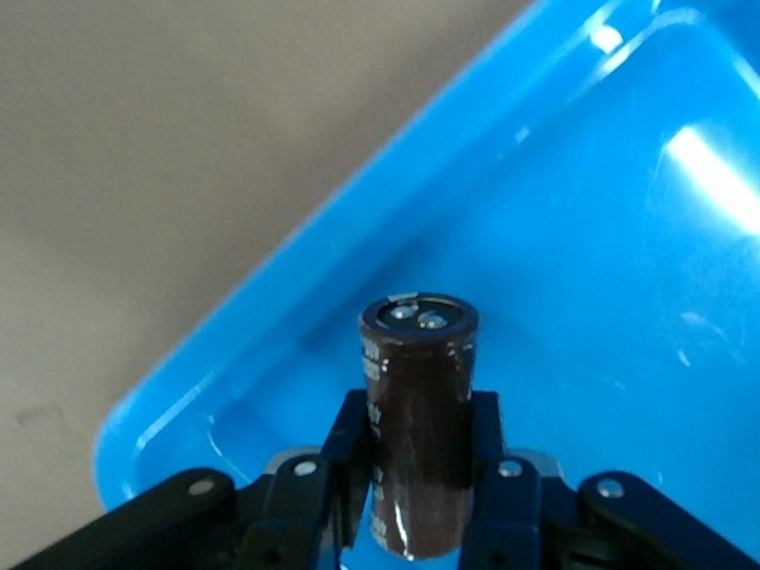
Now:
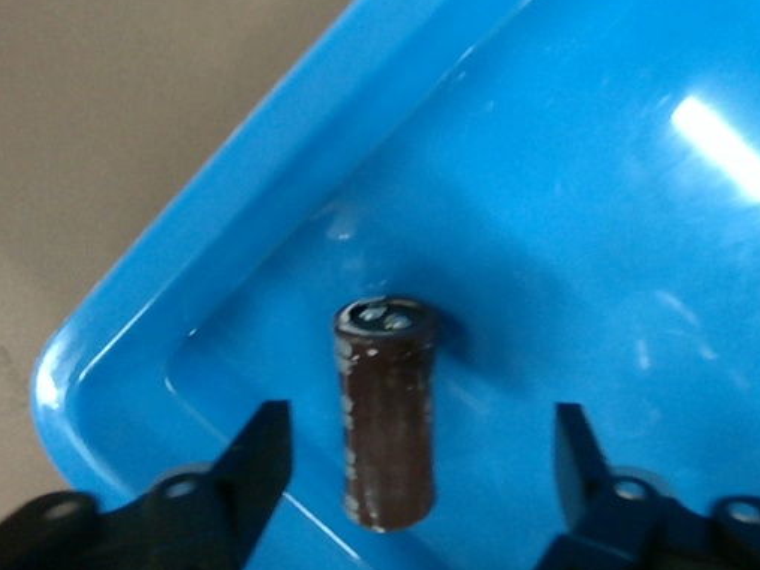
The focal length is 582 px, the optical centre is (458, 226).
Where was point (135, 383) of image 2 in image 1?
[187, 445]
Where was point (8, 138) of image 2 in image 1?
[76, 219]
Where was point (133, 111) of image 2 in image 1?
[192, 198]
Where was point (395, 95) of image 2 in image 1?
[434, 196]
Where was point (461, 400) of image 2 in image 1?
hidden
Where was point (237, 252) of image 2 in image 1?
[286, 330]
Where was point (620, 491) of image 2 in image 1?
on the gripper
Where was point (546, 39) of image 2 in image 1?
[568, 148]
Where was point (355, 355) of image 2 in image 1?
moved
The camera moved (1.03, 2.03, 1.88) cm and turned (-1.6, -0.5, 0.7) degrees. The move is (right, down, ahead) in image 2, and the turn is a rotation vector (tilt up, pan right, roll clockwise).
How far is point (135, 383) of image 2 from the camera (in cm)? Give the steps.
Match in image 1: (187, 445)
Lens distortion: small
Without the rotation = (187, 445) rotated by (1.6, 0.5, -0.7) degrees = (198, 429)
Parallax in x = 198 - 135 = 63 px
Pixels from centre = 198 - 458 = -260 px
Depth = (focal length * move right - pixels from centre * move ahead) / parallax = (582 * 1.03 - (-260) * 1.88) / 63 = (599.46 - (-488.8)) / 63 = 1088.26 / 63 = 17.3 cm
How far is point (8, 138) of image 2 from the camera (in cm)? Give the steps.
Match in image 1: (76, 219)
Lens distortion: small
Without the rotation = (76, 219) rotated by (1.6, 0.5, -0.7) degrees = (83, 207)
Parallax in x = 83 - 8 = 75 px
Pixels from centre = 83 - 458 = -375 px
Depth = (focal length * move right - pixels from centre * move ahead) / parallax = (582 * 1.03 - (-375) * 1.88) / 75 = (599.46 - (-705)) / 75 = 1304.46 / 75 = 17.4 cm
